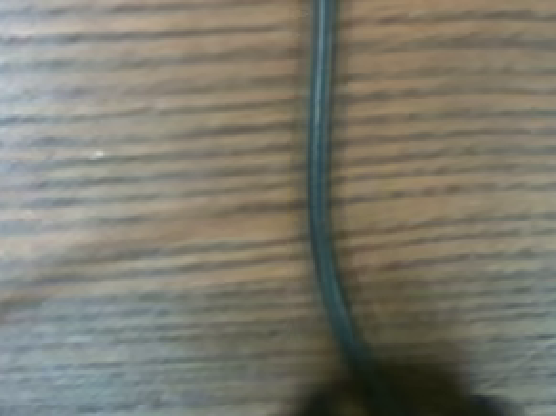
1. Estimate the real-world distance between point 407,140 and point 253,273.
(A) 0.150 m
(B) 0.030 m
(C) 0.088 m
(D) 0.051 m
(B)
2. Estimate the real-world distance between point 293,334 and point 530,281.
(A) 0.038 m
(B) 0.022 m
(A)
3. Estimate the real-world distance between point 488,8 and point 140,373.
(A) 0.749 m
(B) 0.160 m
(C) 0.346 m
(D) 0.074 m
(D)
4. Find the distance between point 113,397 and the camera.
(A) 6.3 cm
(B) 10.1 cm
(B)
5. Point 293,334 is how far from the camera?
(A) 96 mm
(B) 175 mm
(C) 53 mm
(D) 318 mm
(A)
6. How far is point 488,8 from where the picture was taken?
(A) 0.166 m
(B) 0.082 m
(B)
